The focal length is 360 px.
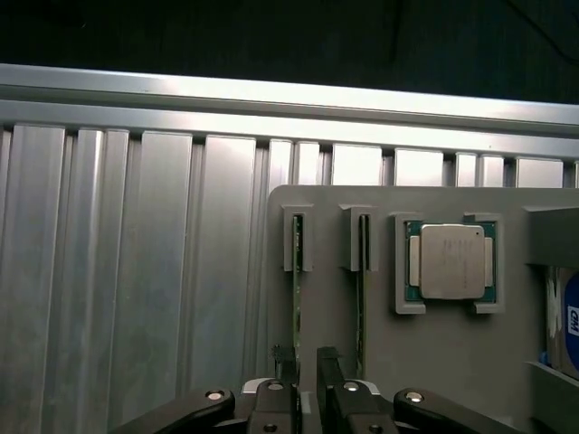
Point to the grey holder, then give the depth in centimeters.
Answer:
(433, 361), 21.3 centimeters

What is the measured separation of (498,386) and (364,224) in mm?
135

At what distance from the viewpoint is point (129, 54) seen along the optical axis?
3.514ft

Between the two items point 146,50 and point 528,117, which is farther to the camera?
point 146,50

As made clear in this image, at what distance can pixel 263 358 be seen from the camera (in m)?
0.218

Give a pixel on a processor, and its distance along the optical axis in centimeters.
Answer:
(450, 261), 20.2 centimeters

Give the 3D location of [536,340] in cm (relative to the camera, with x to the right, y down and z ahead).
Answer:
(15.3, 7.3, 21.7)

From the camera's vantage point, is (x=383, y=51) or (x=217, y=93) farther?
(x=383, y=51)

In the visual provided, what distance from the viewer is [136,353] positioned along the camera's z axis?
216mm

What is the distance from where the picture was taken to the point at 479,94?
111.6 centimetres

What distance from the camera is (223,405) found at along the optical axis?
3.80 inches

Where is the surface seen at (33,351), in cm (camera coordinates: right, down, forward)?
(-15.5, 7.9, 21.4)

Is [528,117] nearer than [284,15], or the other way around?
[528,117]

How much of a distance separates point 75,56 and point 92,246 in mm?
1120

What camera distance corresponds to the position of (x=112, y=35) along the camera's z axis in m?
1.074

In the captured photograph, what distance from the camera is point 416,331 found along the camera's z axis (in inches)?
8.40

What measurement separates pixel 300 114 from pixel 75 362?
20.7 centimetres

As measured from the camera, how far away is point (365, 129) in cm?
22.7

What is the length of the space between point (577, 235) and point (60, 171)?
0.975 feet

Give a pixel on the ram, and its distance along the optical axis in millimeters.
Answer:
(296,298), 196 millimeters
